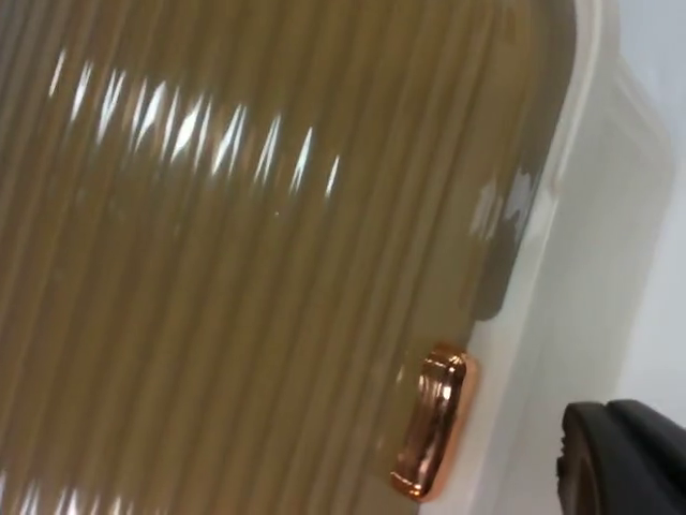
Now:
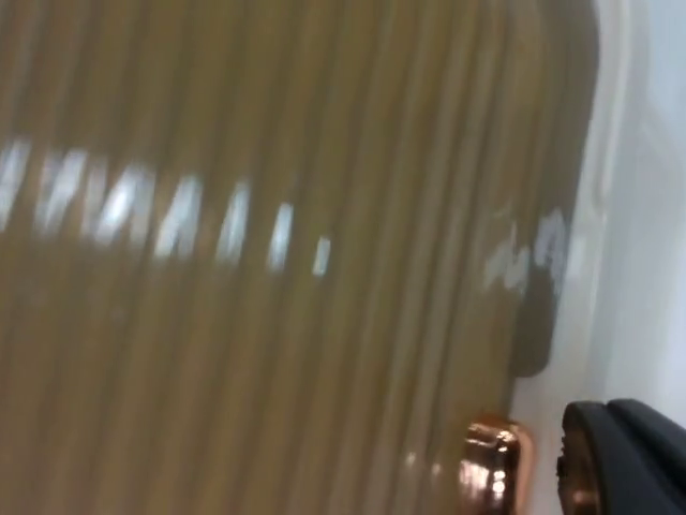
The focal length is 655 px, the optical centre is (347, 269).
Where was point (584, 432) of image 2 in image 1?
on the gripper
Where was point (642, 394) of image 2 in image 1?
[584, 341]
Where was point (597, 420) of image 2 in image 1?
on the gripper
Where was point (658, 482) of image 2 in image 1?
on the gripper
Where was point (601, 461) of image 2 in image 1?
on the gripper
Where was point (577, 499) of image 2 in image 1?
on the gripper
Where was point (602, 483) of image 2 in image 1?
on the gripper
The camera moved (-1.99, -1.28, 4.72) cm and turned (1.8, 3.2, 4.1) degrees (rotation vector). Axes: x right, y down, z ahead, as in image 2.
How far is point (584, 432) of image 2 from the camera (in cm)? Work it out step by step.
Same point in image 1: it moves with the camera, so can't triangulate
Depth: about 10.8 cm
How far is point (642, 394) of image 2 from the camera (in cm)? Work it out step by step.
Same point in image 1: (584, 341)
Lens distortion: small
Without the rotation = (584, 341) rotated by (-1.8, -3.2, -4.1) degrees = (549, 345)
Disparity in x = 549 - 642 = -93 px
Pixels from centre = 549 - 347 = 202 px
Depth = (focal length * move right - pixels from centre * move ahead) / disparity = (655 * (-1.99) - 202 * 4.72) / (-93) = (-1303.45 - 953.44) / (-93) = -2256.89 / (-93) = 24.3 cm
